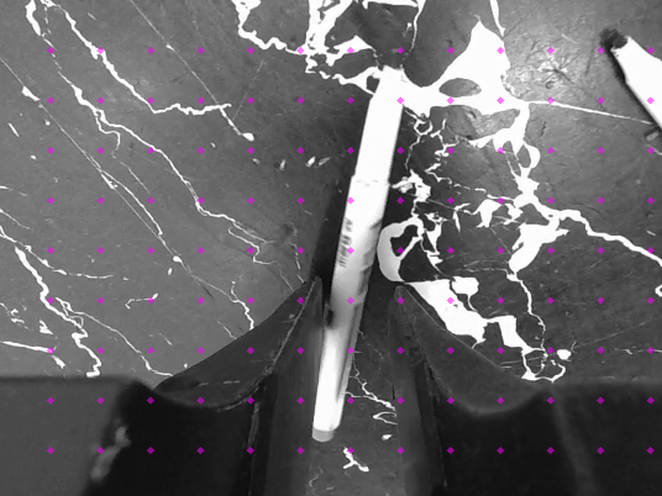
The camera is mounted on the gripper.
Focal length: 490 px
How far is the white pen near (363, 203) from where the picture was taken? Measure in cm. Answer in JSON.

{"value_cm": 12}

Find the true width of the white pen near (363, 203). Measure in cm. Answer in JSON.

{"value_cm": 1}

